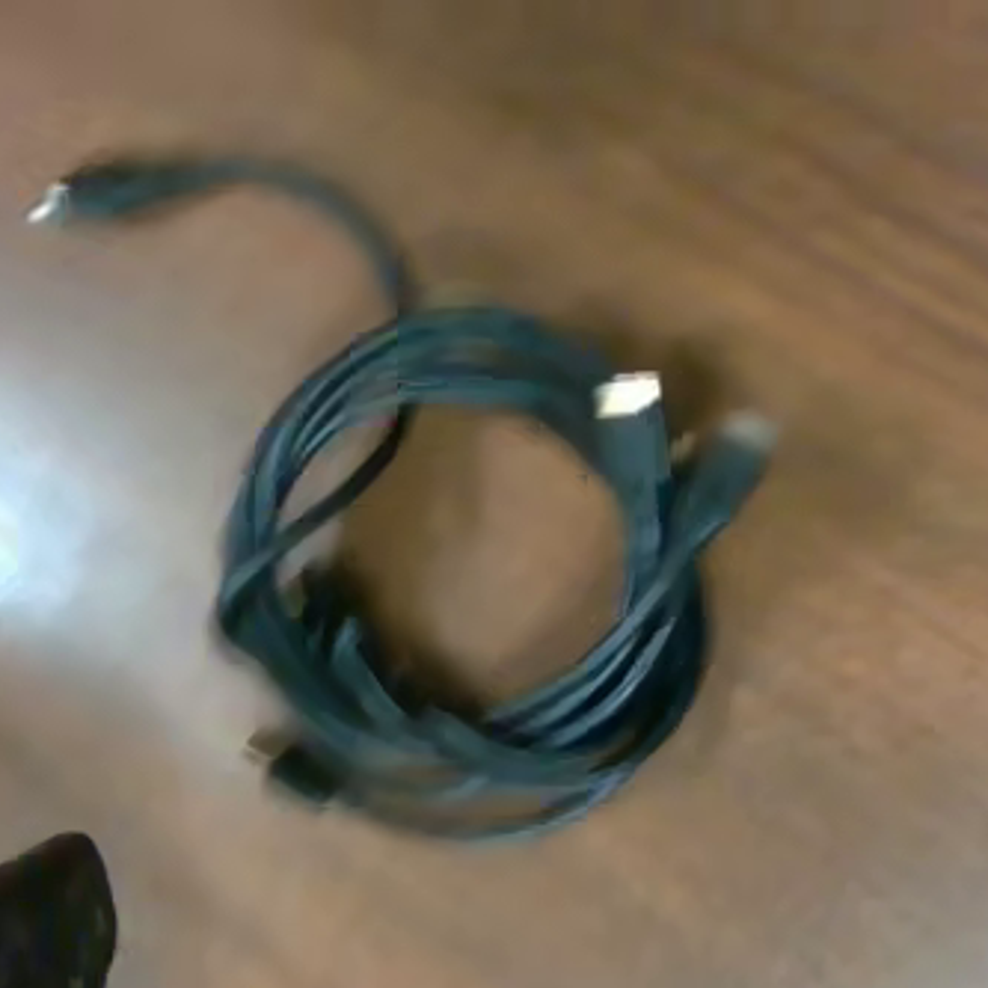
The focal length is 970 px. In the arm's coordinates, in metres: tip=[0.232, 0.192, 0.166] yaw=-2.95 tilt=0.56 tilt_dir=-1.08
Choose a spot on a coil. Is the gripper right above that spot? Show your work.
Coil: at (499, 787)
Spot straight below the gripper: (697, 724)
Offset right in the image ~ -0.055 m
Offset up in the image ~ -0.019 m
Image right, in the arm's axes = (cos(yaw), sin(yaw)) = (cos(-2.95), sin(-2.95)) = (-0.982, -0.190)
Image up, in the arm's axes = (-sin(yaw), cos(yaw)) = (0.190, -0.982)
Move = offset right * image right + offset up * image up = -0.055 * (-0.982, -0.190) + (-0.019) * (0.190, -0.982) = (0.050, 0.029) m
New position = tip + move = (0.232, 0.192) + (0.050, 0.029) = (0.282, 0.221) m
Distance to move = sqrt(0.050**2 + 0.029**2) = 0.058 m
Lined up (within 0.02 m)? 0.058 >= 0.02, so no
